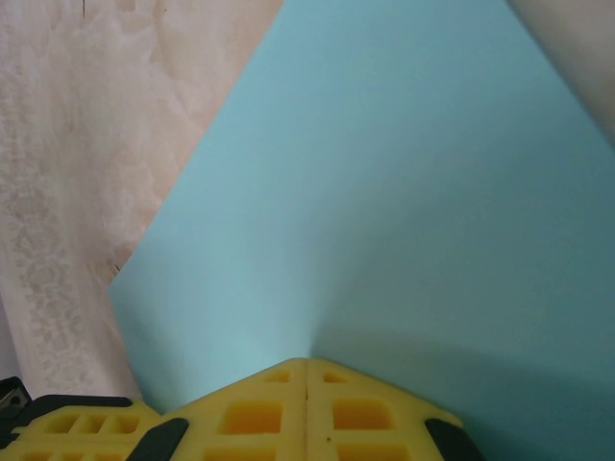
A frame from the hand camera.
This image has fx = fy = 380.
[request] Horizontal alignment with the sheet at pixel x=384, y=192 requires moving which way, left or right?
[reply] Right
